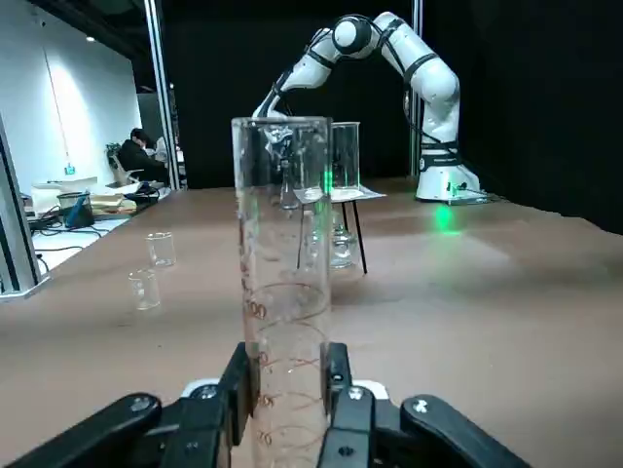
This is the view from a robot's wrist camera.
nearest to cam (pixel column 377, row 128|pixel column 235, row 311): Pixel column 235, row 311.
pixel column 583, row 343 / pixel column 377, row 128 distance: 151cm.
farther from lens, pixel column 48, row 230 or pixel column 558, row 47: Pixel column 48, row 230.
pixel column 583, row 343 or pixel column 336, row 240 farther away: Pixel column 336, row 240.
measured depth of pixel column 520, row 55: 107cm.
